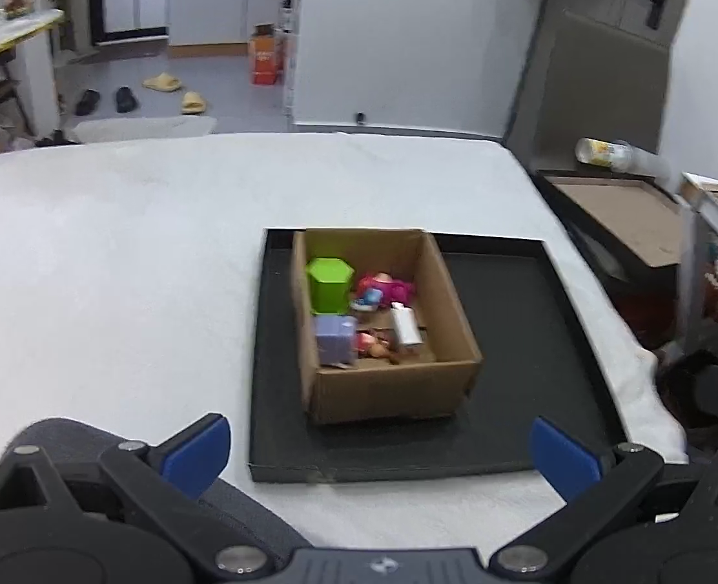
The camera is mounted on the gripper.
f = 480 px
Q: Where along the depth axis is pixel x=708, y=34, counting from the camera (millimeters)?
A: 827 millimeters
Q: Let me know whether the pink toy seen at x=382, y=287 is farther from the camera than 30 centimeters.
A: Yes
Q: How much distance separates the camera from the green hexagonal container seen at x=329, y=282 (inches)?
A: 20.5 inches
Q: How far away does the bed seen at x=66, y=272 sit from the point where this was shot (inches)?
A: 23.1 inches
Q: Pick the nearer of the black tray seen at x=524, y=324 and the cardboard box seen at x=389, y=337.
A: The cardboard box
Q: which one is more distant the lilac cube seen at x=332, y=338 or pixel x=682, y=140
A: Pixel x=682, y=140
